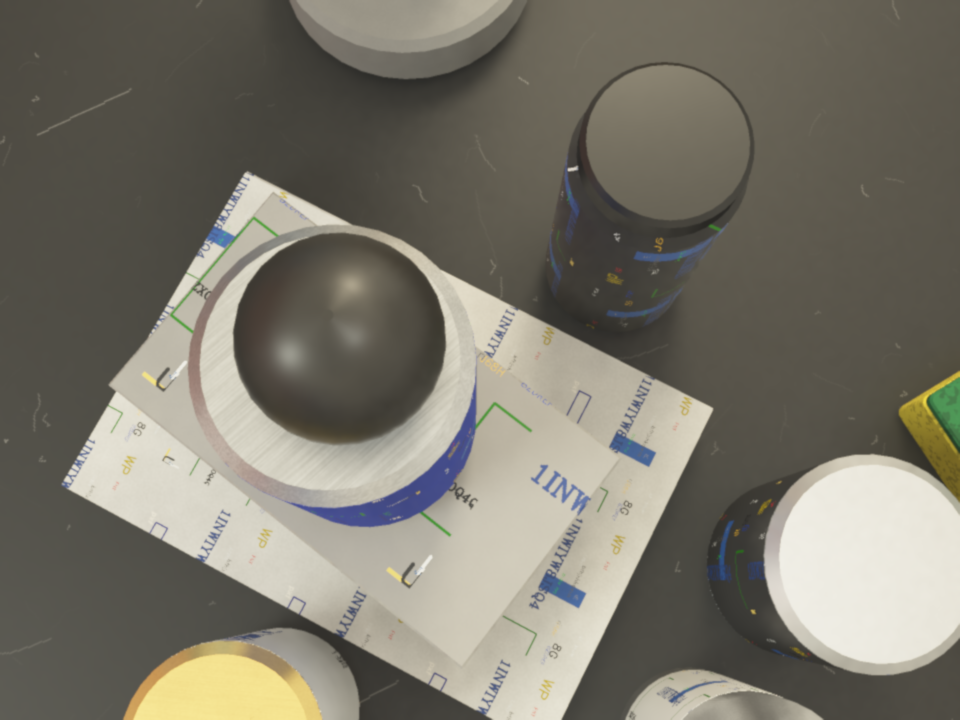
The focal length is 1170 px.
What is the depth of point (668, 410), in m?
0.483
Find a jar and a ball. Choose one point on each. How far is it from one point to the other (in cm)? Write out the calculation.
Jar: at (646, 193), depth ≈ 37.4 cm
Ball: at (339, 338), depth ≈ 24.8 cm
Gap in the image plane ≈ 9.6 cm
Depth gap = 37.4 − 24.8 = 12.6 cm
Distance = √(gap in the image plane² + depth gap²) = √(9.6² + 12.6²) = 15.8 cm
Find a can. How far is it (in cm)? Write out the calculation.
Position in the image: (843, 565)
Edges: (833, 460), (833, 667)
Size in pixels = 667 − 460 = 207 px
True size ≈ 6.9 cm
Distance = focal length × true size / size in pixels = 1170 × 6.9 / 207 = 39.0 cm
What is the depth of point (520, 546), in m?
0.397
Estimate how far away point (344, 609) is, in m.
0.468
